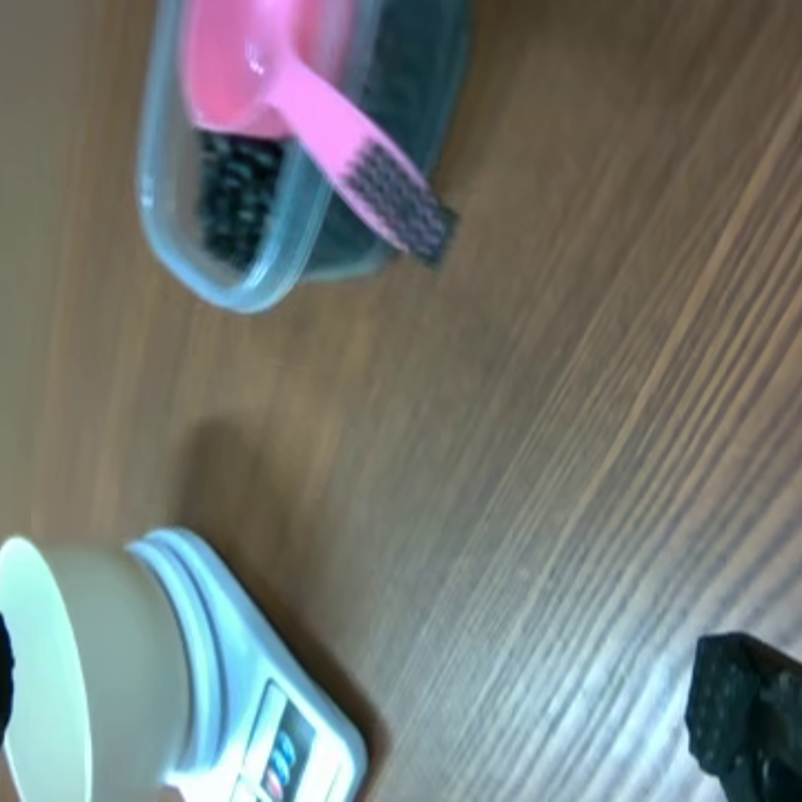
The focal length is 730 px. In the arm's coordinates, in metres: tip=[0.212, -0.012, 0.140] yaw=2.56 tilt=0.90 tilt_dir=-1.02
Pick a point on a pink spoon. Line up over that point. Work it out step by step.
Pink spoon: pixel (252, 90)
Spot straight below the gripper: (788, 496)
Gap right in the picture ≈ -0.141 m
Gap up in the picture ≈ 0.123 m
Picture right, in the arm's axes = (cos(yaw), sin(yaw)) = (cos(2.56), sin(2.56)) = (-0.836, 0.549)
Picture up, in the arm's axes = (-sin(yaw), cos(yaw)) = (-0.549, -0.836)
Move = gap right · picture right + gap up · picture up = -0.141 · (-0.836, 0.549) + 0.123 · (-0.549, -0.836) = (0.050, -0.180) m
New position = tip + move = (0.212, -0.012) + (0.050, -0.180) = (0.262, -0.192) m
Length of the move = √(0.050² + (-0.180)²) = 0.187 m
Lined up before moving (within 0.02 m)? 0.187 ≥ 0.02, so no
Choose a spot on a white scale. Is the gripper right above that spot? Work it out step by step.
White scale: pixel (272, 738)
Spot straight below the gripper: (788, 496)
Gap right in the picture ≈ -0.216 m
Gap up in the picture ≈ -0.158 m
Picture right, in the arm's axes = (cos(yaw), sin(yaw)) = (cos(2.56), sin(2.56)) = (-0.836, 0.549)
Picture up, in the arm's axes = (-sin(yaw), cos(yaw)) = (-0.549, -0.836)
Move = gap right · picture right + gap up · picture up = -0.216 · (-0.836, 0.549) + (-0.158) · (-0.549, -0.836) = (0.267, 0.014) m
New position = tip + move = (0.212, -0.012) + (0.267, 0.014) = (0.479, 0.002) m
Length of the move = √(0.267² + 0.014²) = 0.267 m
Lined up (within 0.02 m)? 0.267 ≥ 0.02, so no
